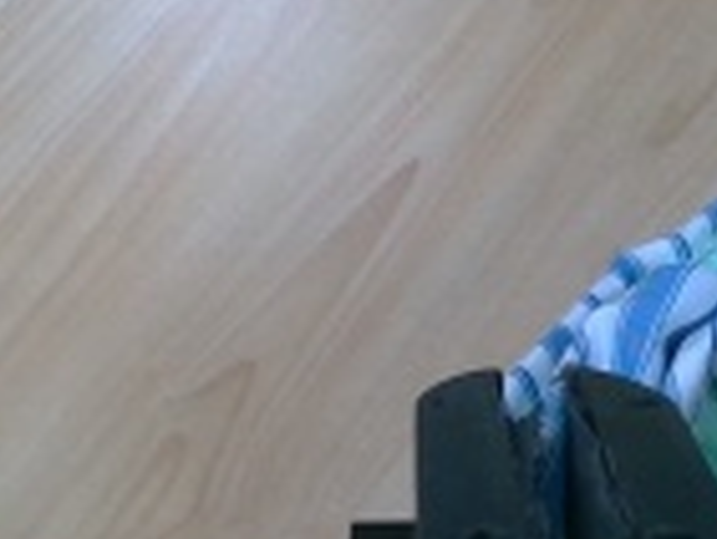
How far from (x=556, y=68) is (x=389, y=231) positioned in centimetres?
6.7

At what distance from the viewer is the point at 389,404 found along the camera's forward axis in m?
0.265

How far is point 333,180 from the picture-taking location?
306 millimetres

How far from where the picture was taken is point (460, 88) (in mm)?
314

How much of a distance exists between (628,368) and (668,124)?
0.203m

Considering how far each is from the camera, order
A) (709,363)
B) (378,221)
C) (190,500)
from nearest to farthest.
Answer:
(709,363)
(190,500)
(378,221)

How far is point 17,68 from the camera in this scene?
358mm

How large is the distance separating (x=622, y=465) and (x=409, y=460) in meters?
0.174

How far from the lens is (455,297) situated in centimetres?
27.7

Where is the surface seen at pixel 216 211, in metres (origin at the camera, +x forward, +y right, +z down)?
(0.310, -0.039, -0.015)

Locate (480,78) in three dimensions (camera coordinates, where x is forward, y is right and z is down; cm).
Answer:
(31.4, 3.4, -5.2)

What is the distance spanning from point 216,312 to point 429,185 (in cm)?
6.6

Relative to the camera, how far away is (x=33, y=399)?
0.289 meters

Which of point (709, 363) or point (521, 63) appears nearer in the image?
point (709, 363)

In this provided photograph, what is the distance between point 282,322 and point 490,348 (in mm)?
55

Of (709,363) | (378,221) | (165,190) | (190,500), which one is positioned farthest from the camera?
(165,190)

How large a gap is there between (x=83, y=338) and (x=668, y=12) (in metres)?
0.183

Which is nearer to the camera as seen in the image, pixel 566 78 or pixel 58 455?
pixel 58 455

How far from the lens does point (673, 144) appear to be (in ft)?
0.942

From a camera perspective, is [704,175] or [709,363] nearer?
[709,363]

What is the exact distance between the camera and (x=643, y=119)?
0.965ft

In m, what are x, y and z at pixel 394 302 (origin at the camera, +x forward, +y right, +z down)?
(0.280, 0.009, 0.009)

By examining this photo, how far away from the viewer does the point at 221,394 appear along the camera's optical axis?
277mm
